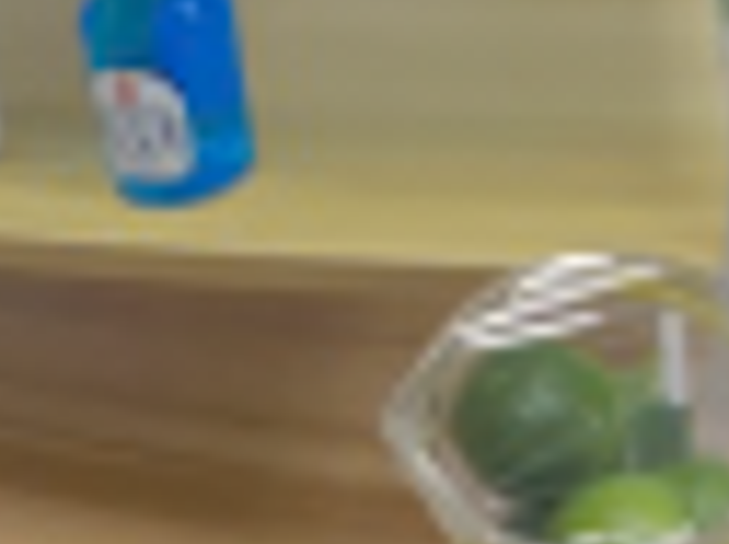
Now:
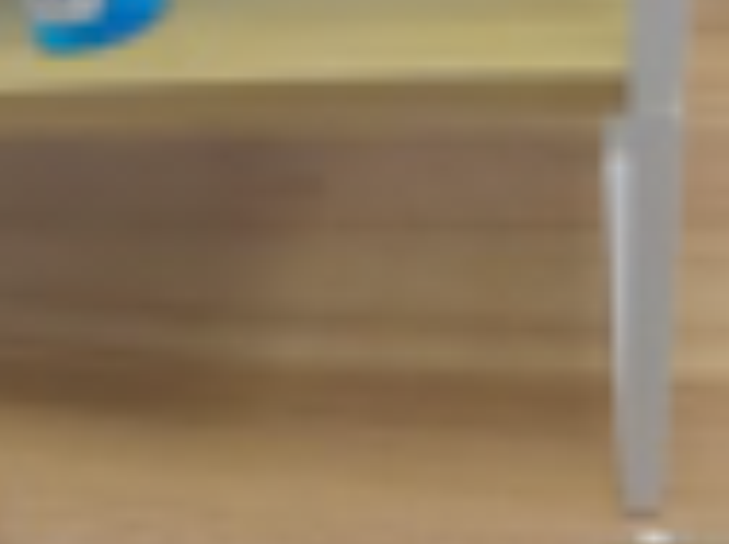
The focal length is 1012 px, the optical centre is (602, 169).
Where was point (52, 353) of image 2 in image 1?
[109, 451]
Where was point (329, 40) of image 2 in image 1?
[421, 215]
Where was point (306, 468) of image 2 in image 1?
out of view
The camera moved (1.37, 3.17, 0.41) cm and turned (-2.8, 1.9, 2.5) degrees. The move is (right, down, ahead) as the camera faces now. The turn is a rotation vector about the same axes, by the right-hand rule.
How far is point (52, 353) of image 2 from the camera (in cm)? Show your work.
Match in image 1: (109, 451)
Lens distortion: too large to triangulate
Estimated depth ≈ 36.0 cm
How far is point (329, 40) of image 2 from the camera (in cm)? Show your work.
Match in image 1: (421, 215)
Lens distortion: too large to triangulate
Estimated depth ≈ 23.1 cm
